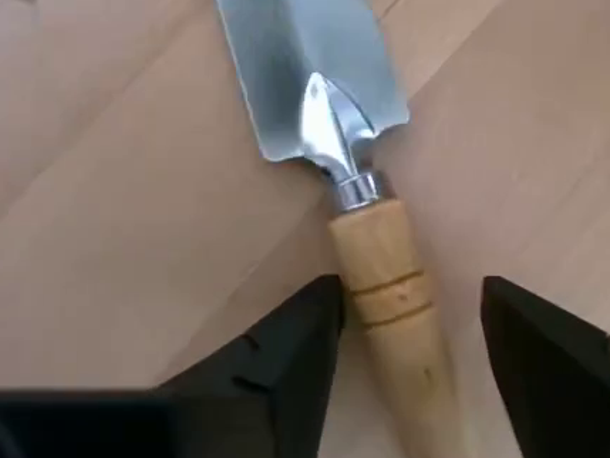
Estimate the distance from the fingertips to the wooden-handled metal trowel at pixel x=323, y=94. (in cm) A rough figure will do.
roughly 5 cm
